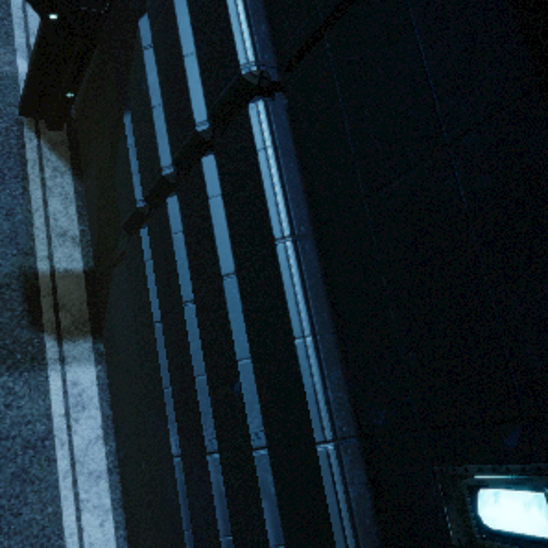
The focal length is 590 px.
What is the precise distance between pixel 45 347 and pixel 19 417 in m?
1.09

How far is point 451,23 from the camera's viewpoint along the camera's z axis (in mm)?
3230

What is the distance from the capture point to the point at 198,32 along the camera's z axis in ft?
17.8

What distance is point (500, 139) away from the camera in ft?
9.83

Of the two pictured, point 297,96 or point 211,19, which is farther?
point 211,19

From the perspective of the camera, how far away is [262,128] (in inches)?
183

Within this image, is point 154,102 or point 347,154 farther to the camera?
point 154,102

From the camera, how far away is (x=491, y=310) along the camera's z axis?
3.09 meters

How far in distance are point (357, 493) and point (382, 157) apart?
7.43 feet

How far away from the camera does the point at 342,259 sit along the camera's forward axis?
4.12 metres

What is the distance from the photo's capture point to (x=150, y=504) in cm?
777

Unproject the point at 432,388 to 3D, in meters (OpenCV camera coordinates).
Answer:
(0.92, 0.66, 3.46)

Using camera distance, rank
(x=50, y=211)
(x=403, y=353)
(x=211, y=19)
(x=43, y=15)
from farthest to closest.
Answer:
(x=50, y=211)
(x=43, y=15)
(x=211, y=19)
(x=403, y=353)

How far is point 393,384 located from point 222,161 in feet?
8.18

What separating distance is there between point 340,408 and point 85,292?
6.44 meters

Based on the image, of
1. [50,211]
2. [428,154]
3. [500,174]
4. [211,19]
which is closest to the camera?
[500,174]

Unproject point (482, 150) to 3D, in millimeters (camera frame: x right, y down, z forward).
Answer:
(1083, -644, 3096)

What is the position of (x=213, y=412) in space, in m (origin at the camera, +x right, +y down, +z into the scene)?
(-0.57, 1.29, 5.51)

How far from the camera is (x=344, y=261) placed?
4.10 metres

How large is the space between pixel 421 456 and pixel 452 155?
1.77 meters

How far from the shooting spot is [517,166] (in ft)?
9.60

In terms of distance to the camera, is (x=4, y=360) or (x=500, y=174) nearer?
(x=500, y=174)

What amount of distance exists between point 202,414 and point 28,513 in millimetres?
4201
